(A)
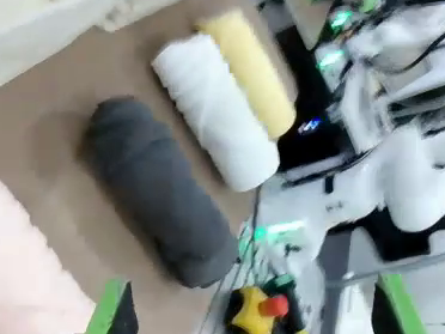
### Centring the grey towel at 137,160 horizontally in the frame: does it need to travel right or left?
right

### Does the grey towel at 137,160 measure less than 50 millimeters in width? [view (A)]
no

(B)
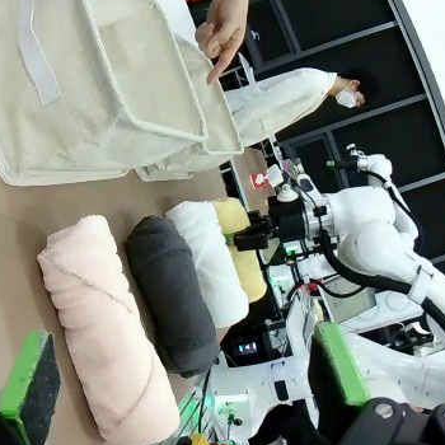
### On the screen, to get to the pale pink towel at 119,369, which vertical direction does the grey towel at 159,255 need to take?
down

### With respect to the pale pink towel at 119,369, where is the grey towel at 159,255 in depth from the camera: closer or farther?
farther

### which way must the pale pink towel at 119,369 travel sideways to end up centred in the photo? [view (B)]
right

